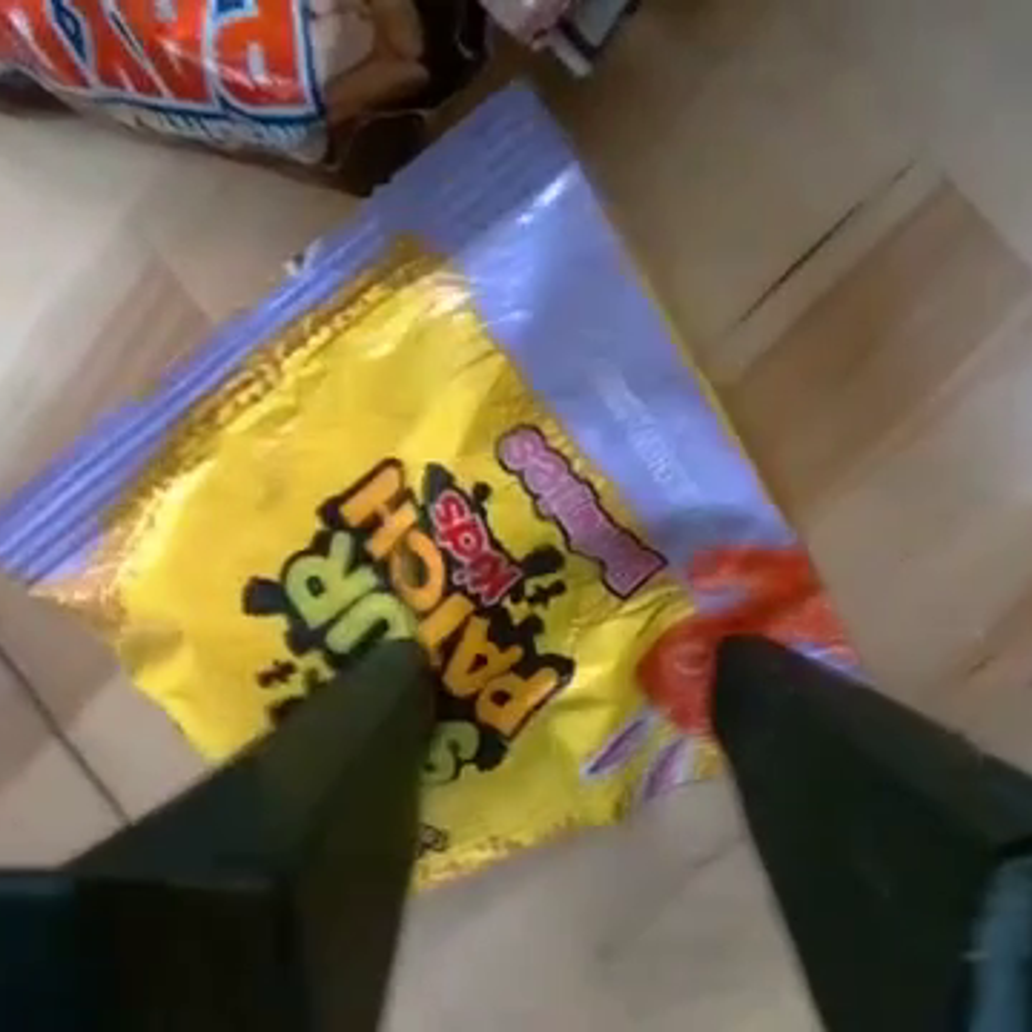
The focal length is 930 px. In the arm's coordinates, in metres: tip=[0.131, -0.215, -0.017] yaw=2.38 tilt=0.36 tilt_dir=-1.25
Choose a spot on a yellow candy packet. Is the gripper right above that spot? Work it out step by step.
Yellow candy packet: pixel (434, 462)
Spot straight below the gripper: (595, 673)
Error right in the image ≈ -0.016 m
Error up in the image ≈ 0.025 m
Image right, in the arm's axes = (cos(yaw), sin(yaw)) = (cos(2.38), sin(2.38)) = (-0.724, 0.690)
Image up, in the arm's axes = (-sin(yaw), cos(yaw)) = (-0.690, -0.724)
Move = error right * image right + error up * image up = -0.016 * (-0.724, 0.690) + 0.025 * (-0.690, -0.724) = (-0.006, -0.029) m
Target = tip + move = (0.131, -0.215) + (-0.006, -0.029) = (0.125, -0.244) m
Distance to move = sqrt((-0.006)^2 + (-0.029)^2) = 0.030 m
Lined up (within 0.02 m)? 0.030 >= 0.02, so no
